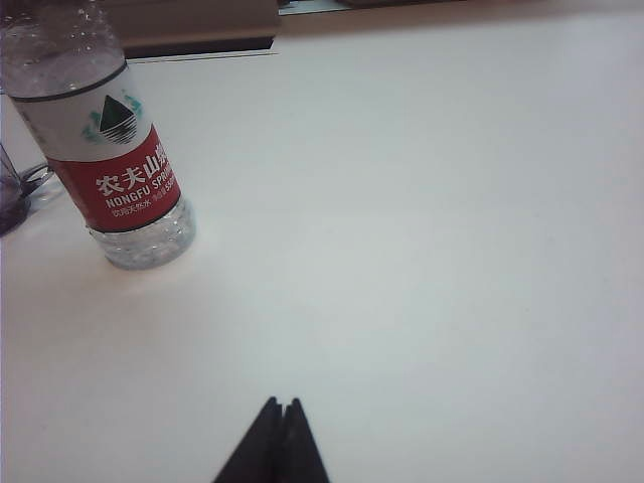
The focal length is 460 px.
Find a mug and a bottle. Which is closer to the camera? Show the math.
Mug: at (16, 185), depth ≈ 36.4 cm
Bottle: at (67, 83), depth ≈ 22.7 cm
Compare the depths: 22.7 < 36.4
Closer to the camera: bottle
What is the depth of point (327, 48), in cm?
58.5
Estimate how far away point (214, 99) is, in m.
0.507
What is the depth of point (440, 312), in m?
0.264
